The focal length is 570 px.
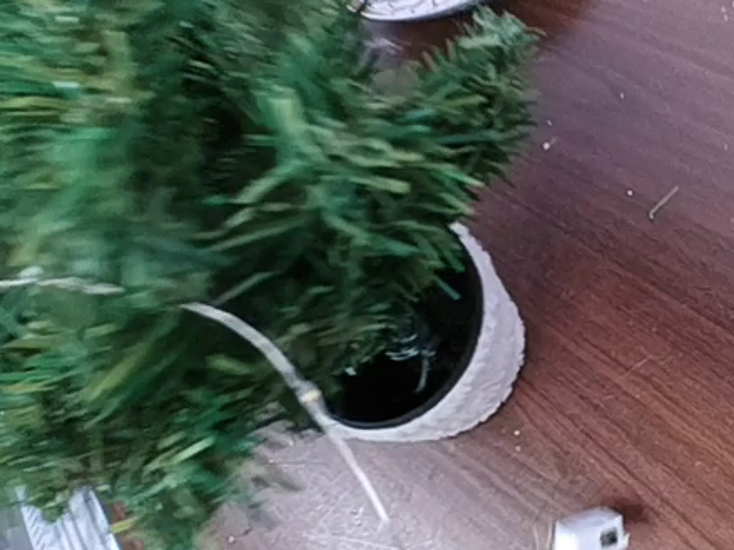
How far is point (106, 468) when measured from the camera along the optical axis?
0.099m

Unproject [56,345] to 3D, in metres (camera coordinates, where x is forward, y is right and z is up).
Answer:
(0.093, -0.057, -0.012)

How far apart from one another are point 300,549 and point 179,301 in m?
0.252

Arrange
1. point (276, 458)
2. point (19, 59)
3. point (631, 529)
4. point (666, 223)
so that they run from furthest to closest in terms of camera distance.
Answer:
point (276, 458), point (666, 223), point (631, 529), point (19, 59)

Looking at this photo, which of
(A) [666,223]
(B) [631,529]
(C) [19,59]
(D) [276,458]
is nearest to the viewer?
(C) [19,59]

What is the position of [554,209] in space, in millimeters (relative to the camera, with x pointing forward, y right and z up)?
(288, 99, 35)

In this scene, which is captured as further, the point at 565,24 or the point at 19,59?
the point at 565,24

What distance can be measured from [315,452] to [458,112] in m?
0.244

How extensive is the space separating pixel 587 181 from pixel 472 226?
0.069 metres

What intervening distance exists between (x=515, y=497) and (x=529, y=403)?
0.148 ft

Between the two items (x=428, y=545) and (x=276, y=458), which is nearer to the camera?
(x=428, y=545)

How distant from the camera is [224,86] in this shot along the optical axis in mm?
102

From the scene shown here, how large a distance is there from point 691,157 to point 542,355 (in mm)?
129

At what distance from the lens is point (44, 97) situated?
0.281ft

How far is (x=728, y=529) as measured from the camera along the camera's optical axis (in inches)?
7.25

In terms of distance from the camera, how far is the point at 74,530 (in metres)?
0.424

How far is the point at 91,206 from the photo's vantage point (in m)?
0.086

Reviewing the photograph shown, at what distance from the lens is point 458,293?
244 mm

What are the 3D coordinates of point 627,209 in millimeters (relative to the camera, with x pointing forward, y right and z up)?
(264, 131, 34)

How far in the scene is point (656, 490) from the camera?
0.209 meters

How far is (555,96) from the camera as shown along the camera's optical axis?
0.315m

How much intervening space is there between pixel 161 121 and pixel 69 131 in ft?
0.054

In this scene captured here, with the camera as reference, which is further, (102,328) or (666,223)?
(666,223)
